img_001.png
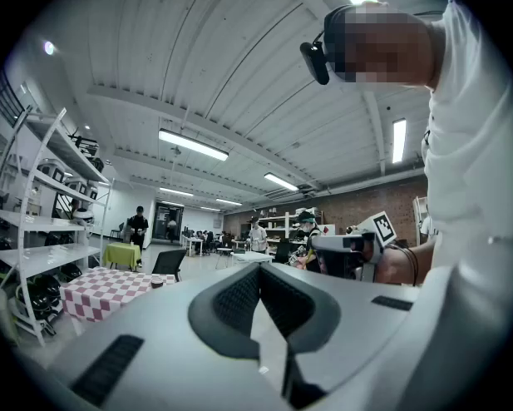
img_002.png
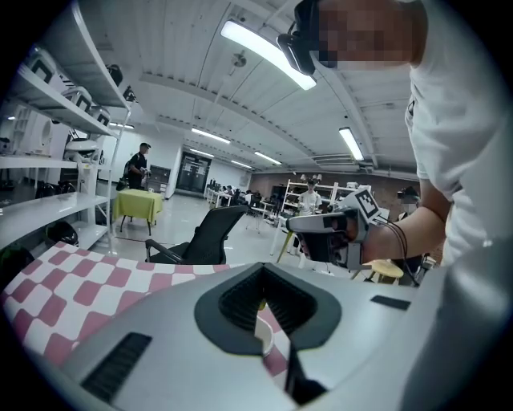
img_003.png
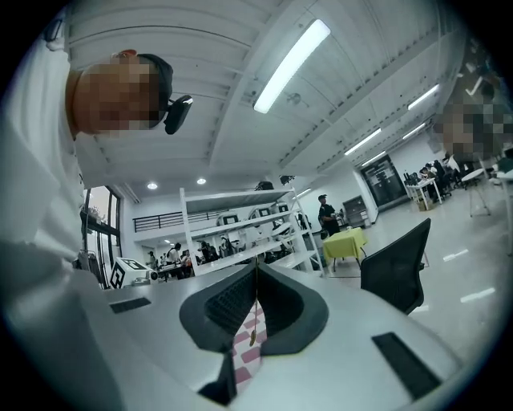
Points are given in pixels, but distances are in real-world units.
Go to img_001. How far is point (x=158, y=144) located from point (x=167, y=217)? Roughly 4.45 m.
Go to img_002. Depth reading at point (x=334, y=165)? Roughly 3.44 m.
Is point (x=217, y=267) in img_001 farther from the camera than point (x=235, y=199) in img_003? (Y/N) Y.
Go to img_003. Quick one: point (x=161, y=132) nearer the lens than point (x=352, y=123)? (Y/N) Y.
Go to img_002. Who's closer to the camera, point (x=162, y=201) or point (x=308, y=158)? Point (x=162, y=201).
